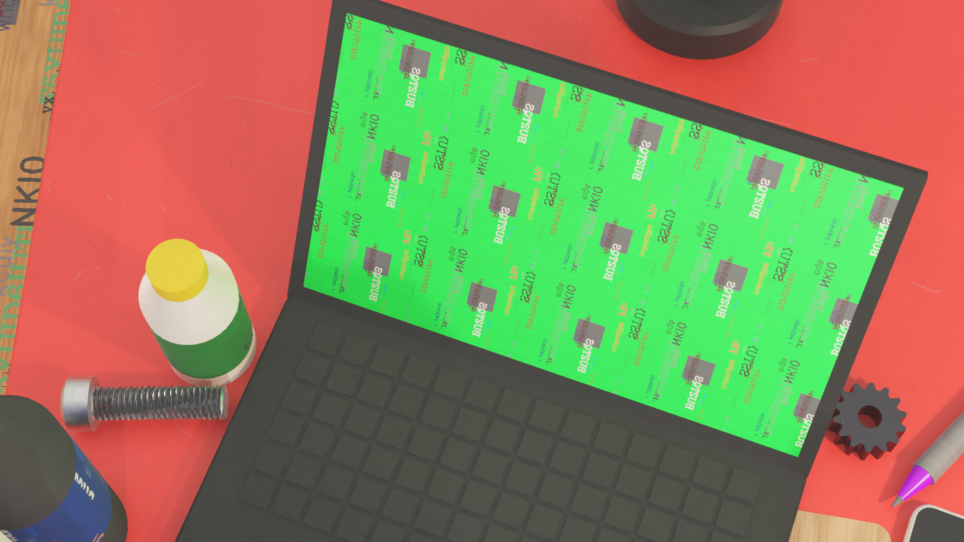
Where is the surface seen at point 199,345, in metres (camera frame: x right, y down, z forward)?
(-0.151, 0.040, 0.835)

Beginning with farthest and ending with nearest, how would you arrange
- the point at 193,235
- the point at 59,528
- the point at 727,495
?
the point at 193,235, the point at 727,495, the point at 59,528

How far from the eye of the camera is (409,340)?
88.9 centimetres

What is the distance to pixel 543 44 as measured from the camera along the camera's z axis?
986 millimetres

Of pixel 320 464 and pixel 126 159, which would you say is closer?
pixel 320 464

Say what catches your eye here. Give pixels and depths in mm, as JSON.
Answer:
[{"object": "gear", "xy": [873, 409], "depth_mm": 872}, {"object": "bolt", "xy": [136, 403], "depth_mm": 867}]

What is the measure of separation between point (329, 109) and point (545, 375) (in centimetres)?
19.0

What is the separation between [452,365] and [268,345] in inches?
4.15

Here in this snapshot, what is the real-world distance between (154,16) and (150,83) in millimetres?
50

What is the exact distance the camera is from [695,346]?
83.6 cm

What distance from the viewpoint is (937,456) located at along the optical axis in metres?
0.857

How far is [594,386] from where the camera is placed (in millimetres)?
868

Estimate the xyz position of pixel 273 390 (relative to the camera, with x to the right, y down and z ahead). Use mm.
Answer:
(-117, 67, 878)

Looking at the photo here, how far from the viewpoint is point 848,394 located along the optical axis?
872 millimetres

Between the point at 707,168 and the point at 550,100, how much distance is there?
86 millimetres

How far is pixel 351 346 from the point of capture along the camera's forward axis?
34.93 inches

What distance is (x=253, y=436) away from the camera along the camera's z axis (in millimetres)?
867

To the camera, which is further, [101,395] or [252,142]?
[252,142]
